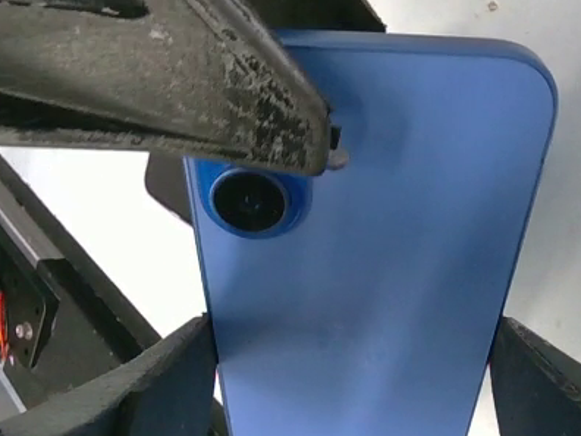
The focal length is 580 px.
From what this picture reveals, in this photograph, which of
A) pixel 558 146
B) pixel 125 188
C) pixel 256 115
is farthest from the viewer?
pixel 125 188

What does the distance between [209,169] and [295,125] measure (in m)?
0.026

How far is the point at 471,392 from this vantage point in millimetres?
146

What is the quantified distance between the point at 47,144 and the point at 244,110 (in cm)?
3.4

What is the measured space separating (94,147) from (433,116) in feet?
0.198

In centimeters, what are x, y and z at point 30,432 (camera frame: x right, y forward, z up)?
(-3.5, 7.9, -2.9)

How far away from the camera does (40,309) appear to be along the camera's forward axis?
454 millimetres

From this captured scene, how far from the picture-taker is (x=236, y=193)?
0.116 meters

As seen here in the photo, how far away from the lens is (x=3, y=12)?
97 mm

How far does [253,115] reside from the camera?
9.7cm

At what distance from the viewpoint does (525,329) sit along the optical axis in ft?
0.401

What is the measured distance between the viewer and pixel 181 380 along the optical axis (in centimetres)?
11.6

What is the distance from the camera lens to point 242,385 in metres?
0.152

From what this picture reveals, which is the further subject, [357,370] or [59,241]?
[59,241]

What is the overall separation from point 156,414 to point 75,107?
0.180 feet

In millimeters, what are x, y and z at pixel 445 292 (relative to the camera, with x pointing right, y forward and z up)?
(36, 128, -17)

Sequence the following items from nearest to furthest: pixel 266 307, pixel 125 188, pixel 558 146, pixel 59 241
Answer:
pixel 266 307 < pixel 558 146 < pixel 125 188 < pixel 59 241

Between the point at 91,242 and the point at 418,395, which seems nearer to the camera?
the point at 418,395

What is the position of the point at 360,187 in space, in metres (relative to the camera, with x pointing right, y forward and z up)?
(0.014, 0.116, 0.006)

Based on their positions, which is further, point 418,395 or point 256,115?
point 418,395

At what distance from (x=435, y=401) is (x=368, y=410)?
18mm

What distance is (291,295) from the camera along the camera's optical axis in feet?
0.438

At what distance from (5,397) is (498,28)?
50.5cm
